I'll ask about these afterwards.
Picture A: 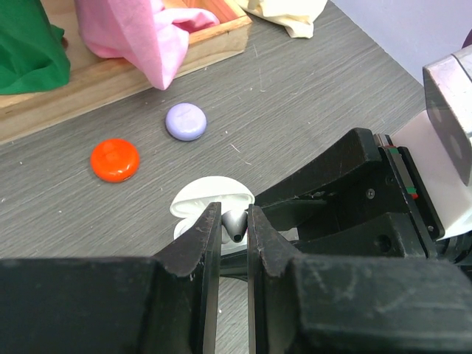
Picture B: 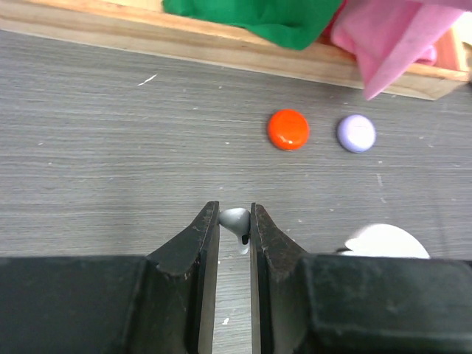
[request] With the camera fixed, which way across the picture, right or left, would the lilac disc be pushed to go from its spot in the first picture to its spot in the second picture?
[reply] Right
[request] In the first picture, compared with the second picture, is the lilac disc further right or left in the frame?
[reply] Left
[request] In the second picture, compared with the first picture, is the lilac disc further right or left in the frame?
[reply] Right
